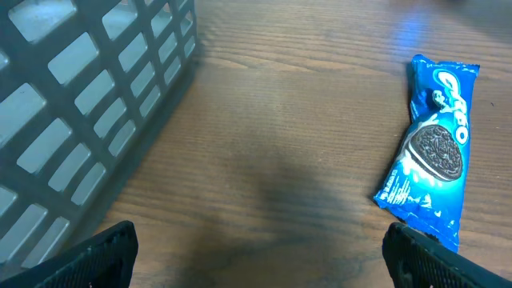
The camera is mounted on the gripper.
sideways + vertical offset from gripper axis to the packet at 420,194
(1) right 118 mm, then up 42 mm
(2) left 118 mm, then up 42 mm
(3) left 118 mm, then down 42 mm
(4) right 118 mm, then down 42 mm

4

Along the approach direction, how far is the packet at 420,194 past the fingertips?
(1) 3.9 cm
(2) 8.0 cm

2

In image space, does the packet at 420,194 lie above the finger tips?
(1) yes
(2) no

1

